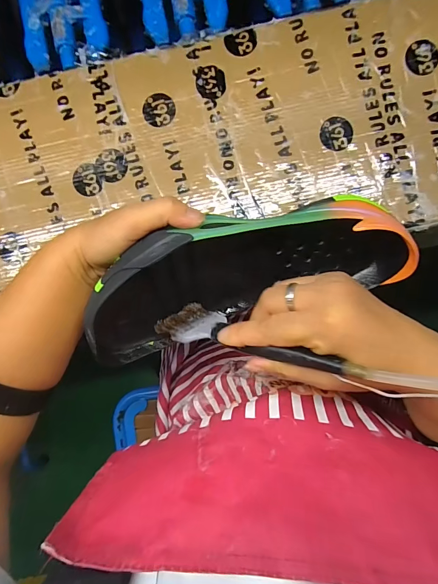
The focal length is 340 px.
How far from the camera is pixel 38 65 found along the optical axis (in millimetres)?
398

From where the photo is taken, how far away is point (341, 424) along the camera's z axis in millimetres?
224

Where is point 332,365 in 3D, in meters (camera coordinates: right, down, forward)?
(0.065, 0.042, 0.194)

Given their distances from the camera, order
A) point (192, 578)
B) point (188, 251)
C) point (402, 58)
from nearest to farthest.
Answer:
point (192, 578) → point (188, 251) → point (402, 58)

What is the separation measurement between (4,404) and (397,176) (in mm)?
400

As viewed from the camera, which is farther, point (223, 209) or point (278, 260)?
point (223, 209)

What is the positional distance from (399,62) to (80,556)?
0.473 m

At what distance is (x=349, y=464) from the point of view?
193 millimetres

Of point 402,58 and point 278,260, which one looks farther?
point 402,58

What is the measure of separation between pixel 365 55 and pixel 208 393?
377 mm

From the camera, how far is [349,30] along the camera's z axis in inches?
13.60

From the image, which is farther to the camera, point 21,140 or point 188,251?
point 21,140

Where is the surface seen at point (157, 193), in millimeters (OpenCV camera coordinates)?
(-64, -103, 356)

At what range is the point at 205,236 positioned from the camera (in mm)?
237

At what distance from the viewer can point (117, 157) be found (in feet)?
1.177

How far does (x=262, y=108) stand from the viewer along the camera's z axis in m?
0.351

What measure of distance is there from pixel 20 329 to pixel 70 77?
276 millimetres

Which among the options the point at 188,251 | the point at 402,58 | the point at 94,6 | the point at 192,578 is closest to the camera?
the point at 192,578

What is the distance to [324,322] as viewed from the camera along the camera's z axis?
0.191 m

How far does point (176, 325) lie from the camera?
0.908 ft

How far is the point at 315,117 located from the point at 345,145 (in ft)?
0.135

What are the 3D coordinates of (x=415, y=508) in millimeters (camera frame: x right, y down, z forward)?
(101, 111, 170)

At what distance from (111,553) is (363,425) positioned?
16.9 centimetres
